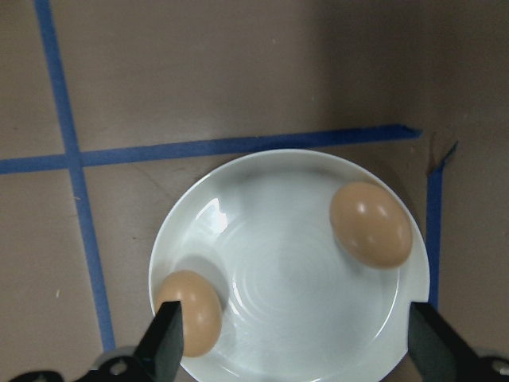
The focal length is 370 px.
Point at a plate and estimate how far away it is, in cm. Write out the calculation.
Position in the image: (294, 278)
Opposite edges: (149, 265), (428, 265)
Size in pixels = 428 - 149 = 279 px
True size ≈ 17.9 cm
Depth = focal length * true size / size in pixels = 370 * 17.9 / 279 = 23.7 cm
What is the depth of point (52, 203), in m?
0.251
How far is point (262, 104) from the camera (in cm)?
23.4
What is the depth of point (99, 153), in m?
0.243
